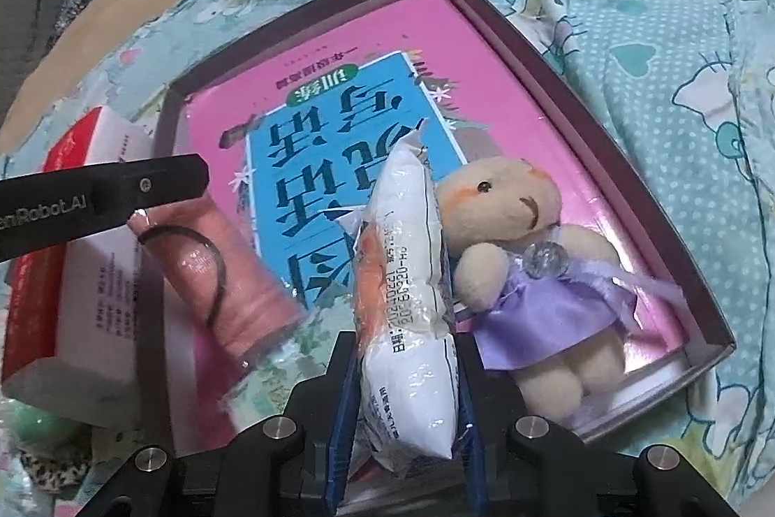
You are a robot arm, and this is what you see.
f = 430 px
Could you estimate how far the white packet seen at column 407, row 301 is from the camera?

about 10 centimetres

Can you tell whether the white packet seen at column 407, row 301 is broader than 4.3 centimetres? Return a boolean.

false

